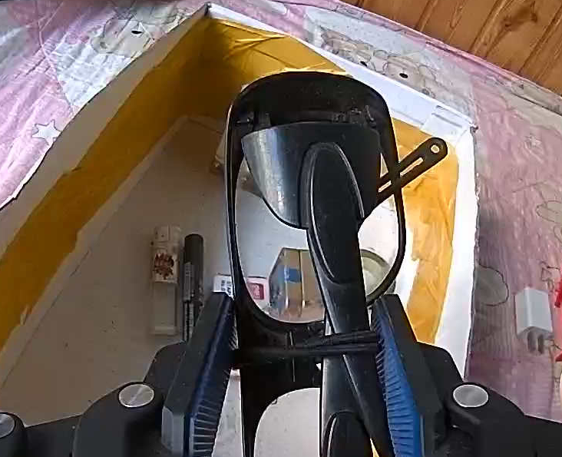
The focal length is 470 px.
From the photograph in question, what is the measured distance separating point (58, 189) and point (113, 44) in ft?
0.91

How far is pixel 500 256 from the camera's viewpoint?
0.42 meters

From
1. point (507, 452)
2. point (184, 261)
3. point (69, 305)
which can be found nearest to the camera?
point (507, 452)

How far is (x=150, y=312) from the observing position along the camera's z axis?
0.991ft

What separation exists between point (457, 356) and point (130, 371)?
7.53 inches

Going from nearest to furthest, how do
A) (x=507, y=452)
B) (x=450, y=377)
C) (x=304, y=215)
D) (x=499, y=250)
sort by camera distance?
(x=507, y=452), (x=450, y=377), (x=304, y=215), (x=499, y=250)

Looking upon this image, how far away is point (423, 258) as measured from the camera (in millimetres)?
324

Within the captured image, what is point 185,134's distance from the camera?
1.285ft

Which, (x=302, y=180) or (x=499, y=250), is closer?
(x=302, y=180)

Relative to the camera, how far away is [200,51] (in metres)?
0.35

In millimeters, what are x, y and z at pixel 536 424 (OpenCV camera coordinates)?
(46, 37, 73)

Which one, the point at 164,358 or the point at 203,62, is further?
the point at 203,62

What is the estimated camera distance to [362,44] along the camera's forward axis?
584 millimetres

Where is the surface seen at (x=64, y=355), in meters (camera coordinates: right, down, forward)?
(-0.136, 0.082, 0.269)

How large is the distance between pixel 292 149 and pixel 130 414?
2.80 inches

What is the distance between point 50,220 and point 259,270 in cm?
14.9

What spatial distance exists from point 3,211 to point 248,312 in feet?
0.45

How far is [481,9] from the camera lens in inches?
22.44

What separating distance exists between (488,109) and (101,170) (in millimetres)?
508

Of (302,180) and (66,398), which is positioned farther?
(66,398)

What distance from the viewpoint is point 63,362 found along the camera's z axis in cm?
26.6

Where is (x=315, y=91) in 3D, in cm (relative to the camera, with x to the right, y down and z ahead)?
(0.9, -3.7, 12.3)

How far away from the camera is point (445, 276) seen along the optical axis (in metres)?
0.27
